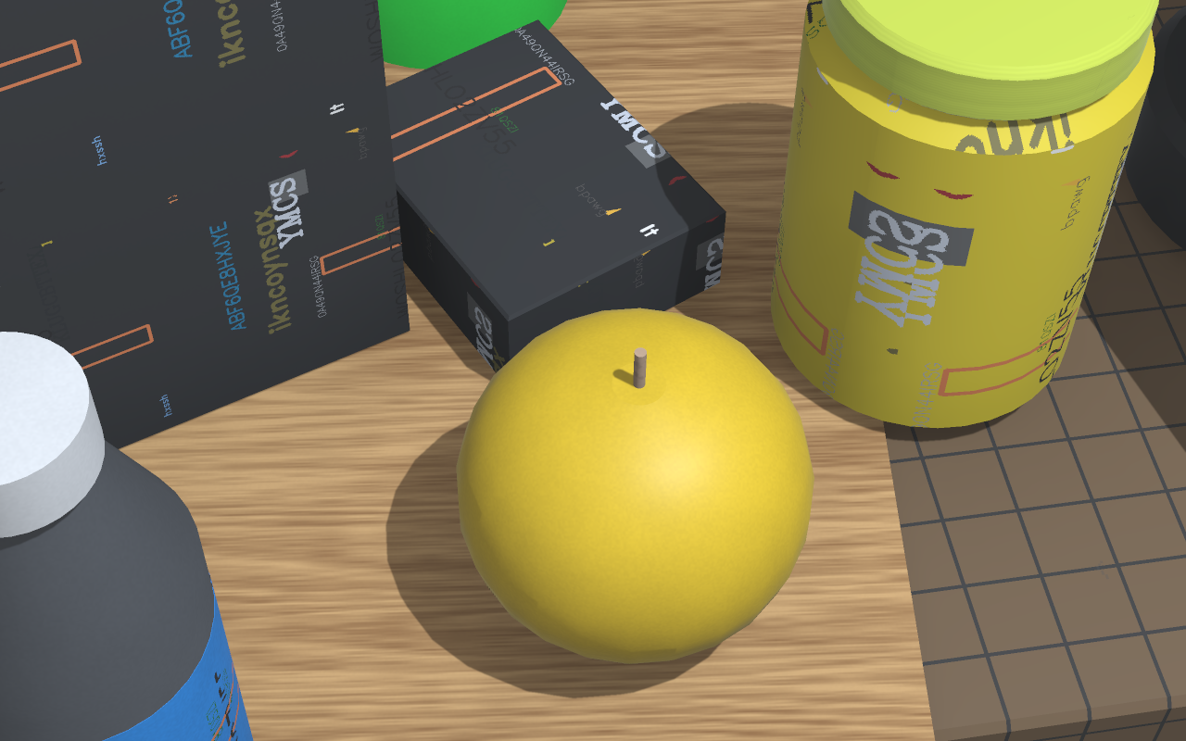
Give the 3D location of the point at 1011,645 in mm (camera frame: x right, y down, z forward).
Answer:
(96, 63, 452)

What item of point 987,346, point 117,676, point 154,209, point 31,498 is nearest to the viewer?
point 31,498

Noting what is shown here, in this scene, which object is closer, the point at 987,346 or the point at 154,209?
the point at 154,209

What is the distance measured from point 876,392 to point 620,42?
0.154 meters

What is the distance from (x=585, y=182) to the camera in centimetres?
49.9

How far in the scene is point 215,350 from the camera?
0.472 metres

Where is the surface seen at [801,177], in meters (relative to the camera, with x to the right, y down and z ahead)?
(0.048, -0.044, 0.450)

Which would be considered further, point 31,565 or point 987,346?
point 987,346

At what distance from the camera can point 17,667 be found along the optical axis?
31.4 cm

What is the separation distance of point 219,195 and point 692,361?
0.113 metres

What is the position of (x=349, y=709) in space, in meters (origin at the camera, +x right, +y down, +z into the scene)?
(-0.054, 0.075, 0.437)

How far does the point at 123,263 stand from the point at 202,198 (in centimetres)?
2.3

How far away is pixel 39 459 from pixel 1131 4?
0.792 ft

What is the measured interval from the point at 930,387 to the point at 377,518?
0.135 m

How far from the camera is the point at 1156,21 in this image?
58.6 centimetres

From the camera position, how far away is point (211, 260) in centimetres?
44.9

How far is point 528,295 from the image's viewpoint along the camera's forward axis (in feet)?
1.559

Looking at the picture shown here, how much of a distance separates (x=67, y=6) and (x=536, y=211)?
146 millimetres

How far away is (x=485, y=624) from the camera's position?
45.0 centimetres

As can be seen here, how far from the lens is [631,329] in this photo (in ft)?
1.363

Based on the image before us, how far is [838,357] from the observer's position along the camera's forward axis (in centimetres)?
47.3

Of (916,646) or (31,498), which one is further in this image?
(916,646)

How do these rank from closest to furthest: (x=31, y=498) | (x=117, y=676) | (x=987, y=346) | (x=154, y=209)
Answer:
(x=31, y=498)
(x=117, y=676)
(x=154, y=209)
(x=987, y=346)
